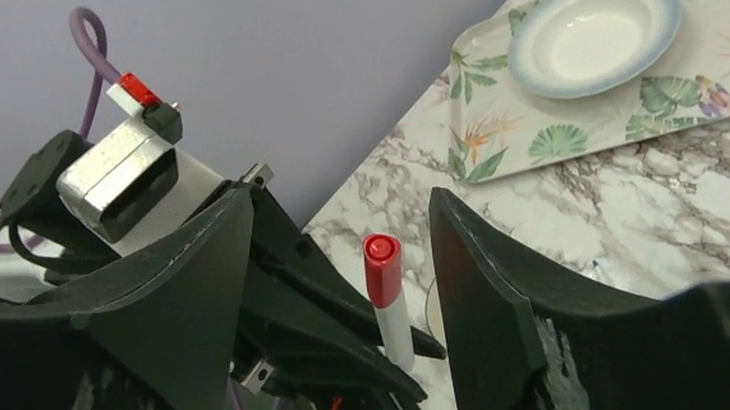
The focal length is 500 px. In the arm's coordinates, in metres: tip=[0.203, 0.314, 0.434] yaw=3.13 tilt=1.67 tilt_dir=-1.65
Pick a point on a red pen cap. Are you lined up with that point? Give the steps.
Red pen cap: at (380, 270)
Where the gripper would land if lowered vertically: (380, 235)
Offset right in the image ≈ -0.004 m
Offset up in the image ≈ -0.009 m
Image right, in the arm's axes = (cos(yaw), sin(yaw)) = (cos(3.13), sin(3.13)) = (-1.000, 0.012)
Image up, in the arm's axes = (-sin(yaw), cos(yaw)) = (-0.012, -1.000)
Move = offset right × image right + offset up × image up = -0.004 × (-1.000, 0.012) + (-0.009) × (-0.012, -1.000) = (0.004, 0.009) m
New position = tip + move = (0.203, 0.314) + (0.004, 0.009) = (0.207, 0.323) m
Distance to move = √(0.004² + 0.009²) = 0.010 m
Lined up (within 0.02 m)? 0.010 < 0.02, so yes
